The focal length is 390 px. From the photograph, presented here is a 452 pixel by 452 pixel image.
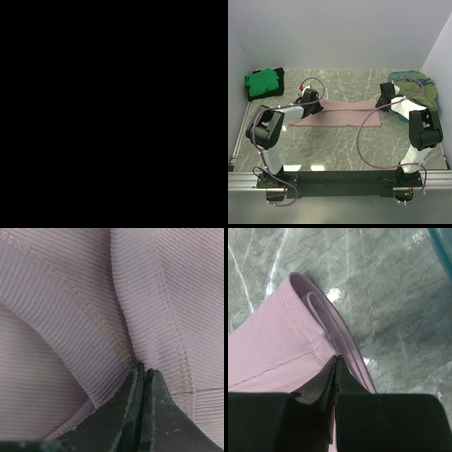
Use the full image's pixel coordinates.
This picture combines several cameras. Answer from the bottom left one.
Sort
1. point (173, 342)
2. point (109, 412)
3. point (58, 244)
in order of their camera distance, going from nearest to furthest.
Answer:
1. point (109, 412)
2. point (58, 244)
3. point (173, 342)

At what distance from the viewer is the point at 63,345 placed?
15.0 cm

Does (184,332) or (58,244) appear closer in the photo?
(58,244)

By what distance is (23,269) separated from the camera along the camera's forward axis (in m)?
0.14

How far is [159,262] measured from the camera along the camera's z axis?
15.9 cm

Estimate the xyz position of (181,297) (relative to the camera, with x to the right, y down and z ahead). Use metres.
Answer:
(0.030, -0.019, 0.166)

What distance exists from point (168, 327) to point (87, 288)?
0.128 feet

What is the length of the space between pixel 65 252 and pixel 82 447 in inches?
3.45

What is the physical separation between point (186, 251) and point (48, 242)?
5.6 cm

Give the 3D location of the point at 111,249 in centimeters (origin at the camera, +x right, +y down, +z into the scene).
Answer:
(0.0, -3.4, 14.7)

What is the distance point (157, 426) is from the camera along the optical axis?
90mm

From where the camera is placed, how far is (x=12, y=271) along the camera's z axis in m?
0.14

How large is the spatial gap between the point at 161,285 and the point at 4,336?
0.07 metres

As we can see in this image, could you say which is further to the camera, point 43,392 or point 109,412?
point 43,392

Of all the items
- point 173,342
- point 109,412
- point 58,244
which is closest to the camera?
point 109,412

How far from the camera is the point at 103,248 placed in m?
0.15

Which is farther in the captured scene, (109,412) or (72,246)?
(72,246)

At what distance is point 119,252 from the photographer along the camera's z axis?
0.482 ft

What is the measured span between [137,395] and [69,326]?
0.152 ft

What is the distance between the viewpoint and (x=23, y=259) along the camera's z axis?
0.465ft

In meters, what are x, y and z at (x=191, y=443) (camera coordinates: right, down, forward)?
(0.016, 0.021, 0.079)

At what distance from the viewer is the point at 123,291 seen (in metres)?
0.15

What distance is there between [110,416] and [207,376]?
9.3cm
